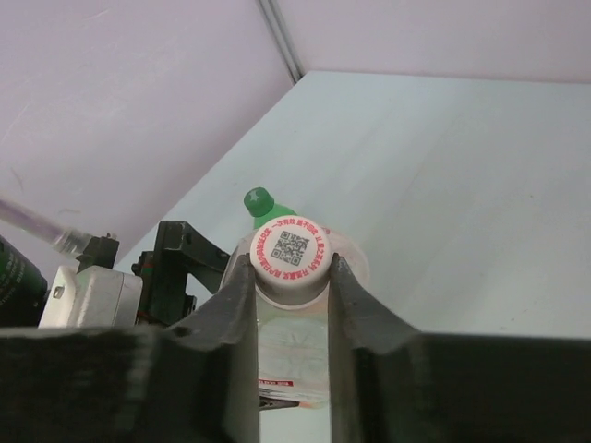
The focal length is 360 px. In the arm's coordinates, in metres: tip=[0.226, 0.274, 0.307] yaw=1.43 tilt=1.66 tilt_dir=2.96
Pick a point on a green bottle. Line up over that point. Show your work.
Green bottle: pixel (261, 205)
Where the gripper would land: (296, 264)
Offset right in the picture: about -0.100 m
Offset up in the picture: about 0.207 m
Picture right, in the arm's axes = (cos(yaw), sin(yaw)) = (cos(1.43), sin(1.43)) = (0.140, 0.990)
Picture up, in the arm's axes = (-sin(yaw), cos(yaw)) = (-0.990, 0.140)
Move = offset right * picture right + offset up * picture up = -0.100 * (0.140, 0.990) + 0.207 * (-0.990, 0.140) = (-0.219, -0.070) m
Target = tip + move = (0.226, 0.274) + (-0.219, -0.070) = (0.007, 0.204) m
Distance to move = sqrt((-0.219)^2 + (-0.070)^2) = 0.230 m
Lined up before moving (within 0.02 m)? 0.230 >= 0.02, so no
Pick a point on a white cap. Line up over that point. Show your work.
White cap: pixel (290, 246)
Where the gripper would land: (296, 264)
Offset right in the picture: about 0.006 m
Offset up in the picture: about -0.005 m (measured in the arm's xy plane; from this camera angle, the point appears above the landing spot)
Picture right, in the arm's axes = (cos(yaw), sin(yaw)) = (cos(1.43), sin(1.43)) = (0.140, 0.990)
Picture up, in the arm's axes = (-sin(yaw), cos(yaw)) = (-0.990, 0.140)
Move = offset right * picture right + offset up * picture up = 0.006 * (0.140, 0.990) + (-0.005) * (-0.990, 0.140) = (0.006, 0.005) m
Target = tip + move = (0.226, 0.274) + (0.006, 0.005) = (0.232, 0.279) m
Distance to move = sqrt(0.006^2 + 0.005^2) = 0.008 m
Lined up before moving (within 0.02 m)? 0.008 < 0.02, so yes
